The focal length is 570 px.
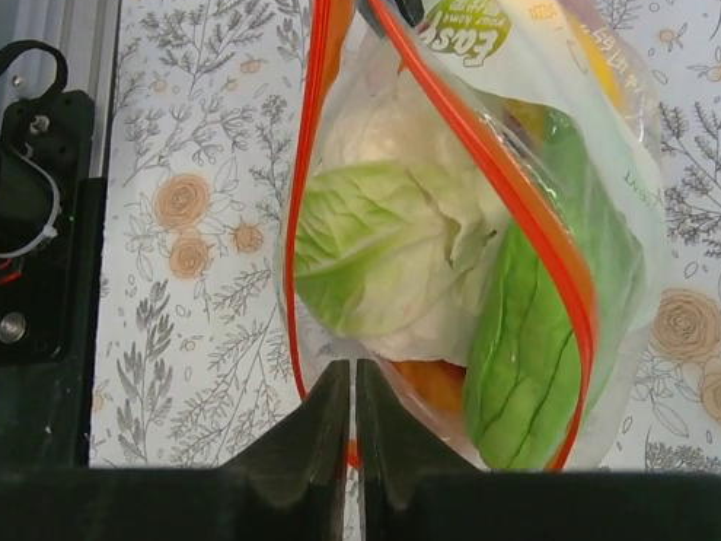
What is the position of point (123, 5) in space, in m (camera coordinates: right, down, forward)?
(-0.182, -0.203, 0.445)

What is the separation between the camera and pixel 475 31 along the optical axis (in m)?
0.15

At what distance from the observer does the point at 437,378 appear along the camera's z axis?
0.22m

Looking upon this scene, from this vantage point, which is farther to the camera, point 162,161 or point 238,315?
point 162,161

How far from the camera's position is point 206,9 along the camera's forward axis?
0.43 m

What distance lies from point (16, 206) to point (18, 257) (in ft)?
0.14

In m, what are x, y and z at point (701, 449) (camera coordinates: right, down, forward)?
(0.165, 0.087, 0.271)

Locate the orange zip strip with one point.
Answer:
(308, 134)

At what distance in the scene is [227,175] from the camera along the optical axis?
37.4 centimetres

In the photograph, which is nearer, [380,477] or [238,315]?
[380,477]

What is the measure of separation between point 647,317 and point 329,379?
0.10m

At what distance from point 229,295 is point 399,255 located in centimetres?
18.8

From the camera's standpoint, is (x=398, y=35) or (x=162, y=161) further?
(x=162, y=161)

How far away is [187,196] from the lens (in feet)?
1.23

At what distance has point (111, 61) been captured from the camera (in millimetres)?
433

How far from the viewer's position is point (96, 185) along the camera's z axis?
1.290ft

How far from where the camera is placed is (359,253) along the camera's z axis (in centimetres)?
18.3

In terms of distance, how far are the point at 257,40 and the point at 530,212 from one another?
0.34m
